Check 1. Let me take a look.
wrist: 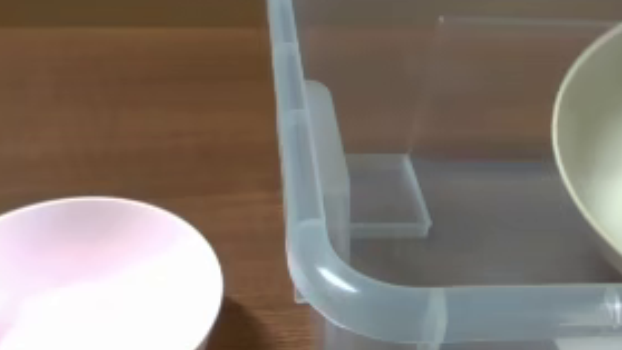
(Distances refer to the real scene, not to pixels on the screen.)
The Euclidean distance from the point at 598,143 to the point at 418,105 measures 0.108 m.
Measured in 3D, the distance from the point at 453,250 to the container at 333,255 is 0.224 m.
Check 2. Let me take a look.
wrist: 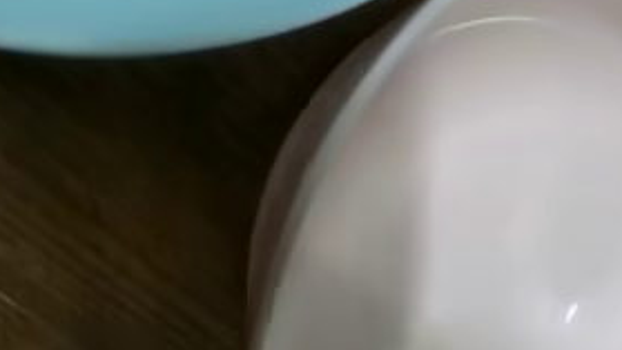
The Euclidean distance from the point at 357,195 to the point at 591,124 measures 0.048 m.
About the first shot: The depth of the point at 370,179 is 0.429 m.
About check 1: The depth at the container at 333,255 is 0.176 m.
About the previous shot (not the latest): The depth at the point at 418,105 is 0.426 m.
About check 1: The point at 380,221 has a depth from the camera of 0.400 m.
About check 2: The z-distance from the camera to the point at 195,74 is 0.115 m.
